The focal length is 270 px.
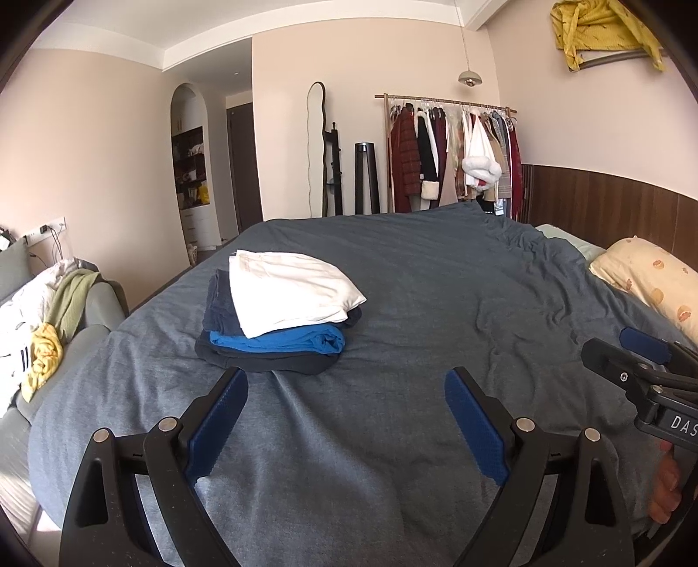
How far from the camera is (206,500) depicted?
0.644ft

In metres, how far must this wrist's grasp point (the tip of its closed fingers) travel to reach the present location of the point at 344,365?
0.317

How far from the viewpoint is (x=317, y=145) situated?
1775 mm

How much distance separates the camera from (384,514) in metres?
0.183

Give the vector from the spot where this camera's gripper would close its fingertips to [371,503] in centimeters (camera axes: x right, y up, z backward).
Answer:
(2.5, -15.7, -6.5)

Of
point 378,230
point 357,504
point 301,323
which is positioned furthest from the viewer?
point 378,230

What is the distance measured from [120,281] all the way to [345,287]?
2052mm

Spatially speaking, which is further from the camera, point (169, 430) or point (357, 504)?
point (357, 504)

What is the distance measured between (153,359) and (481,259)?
1.009 meters

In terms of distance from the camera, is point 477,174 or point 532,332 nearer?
point 532,332

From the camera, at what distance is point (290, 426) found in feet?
1.005

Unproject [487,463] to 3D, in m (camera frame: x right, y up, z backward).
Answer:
(0.043, -0.051, -0.062)

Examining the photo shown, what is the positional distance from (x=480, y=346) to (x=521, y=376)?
0.107 meters

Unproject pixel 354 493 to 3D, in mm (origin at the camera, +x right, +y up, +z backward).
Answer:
(10, -189, -208)

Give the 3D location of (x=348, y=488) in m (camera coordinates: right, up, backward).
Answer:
(0.004, -0.186, -0.214)

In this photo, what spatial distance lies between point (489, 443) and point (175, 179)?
13.877 ft

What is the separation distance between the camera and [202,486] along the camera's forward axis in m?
0.211

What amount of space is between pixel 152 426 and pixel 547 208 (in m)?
2.014

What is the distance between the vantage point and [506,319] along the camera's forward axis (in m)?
0.522

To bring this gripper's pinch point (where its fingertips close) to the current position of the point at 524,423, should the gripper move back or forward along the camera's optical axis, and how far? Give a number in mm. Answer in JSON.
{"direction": "back", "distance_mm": 67}

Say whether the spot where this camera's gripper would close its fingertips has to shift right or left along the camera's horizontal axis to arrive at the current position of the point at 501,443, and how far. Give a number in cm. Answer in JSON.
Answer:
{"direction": "right", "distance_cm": 4.5}

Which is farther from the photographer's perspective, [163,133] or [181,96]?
[181,96]

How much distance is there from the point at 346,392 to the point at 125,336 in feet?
1.858

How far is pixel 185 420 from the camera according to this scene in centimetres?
6.8

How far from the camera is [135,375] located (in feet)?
1.276

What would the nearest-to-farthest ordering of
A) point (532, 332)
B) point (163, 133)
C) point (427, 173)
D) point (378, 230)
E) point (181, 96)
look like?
point (532, 332), point (378, 230), point (427, 173), point (163, 133), point (181, 96)

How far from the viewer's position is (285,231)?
1.331m
